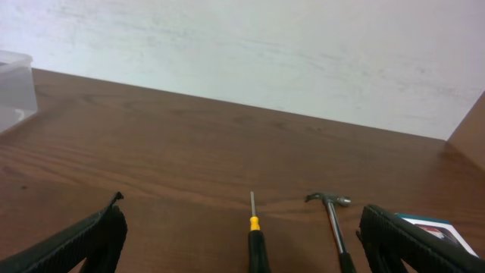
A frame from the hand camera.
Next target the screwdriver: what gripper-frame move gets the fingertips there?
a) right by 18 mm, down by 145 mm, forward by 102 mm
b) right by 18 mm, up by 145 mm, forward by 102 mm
a

